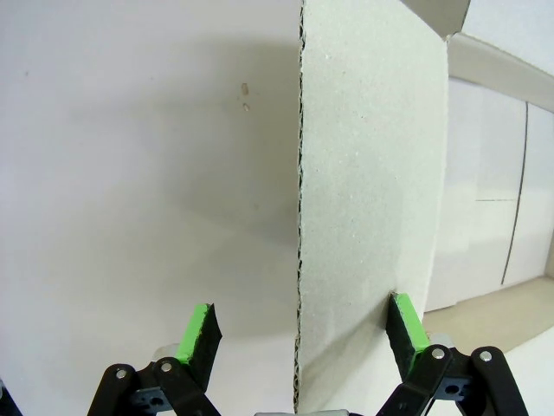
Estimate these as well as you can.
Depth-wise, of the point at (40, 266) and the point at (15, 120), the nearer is the point at (15, 120).
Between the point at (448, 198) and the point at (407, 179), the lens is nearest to the point at (407, 179).
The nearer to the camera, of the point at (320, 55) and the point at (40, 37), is the point at (320, 55).
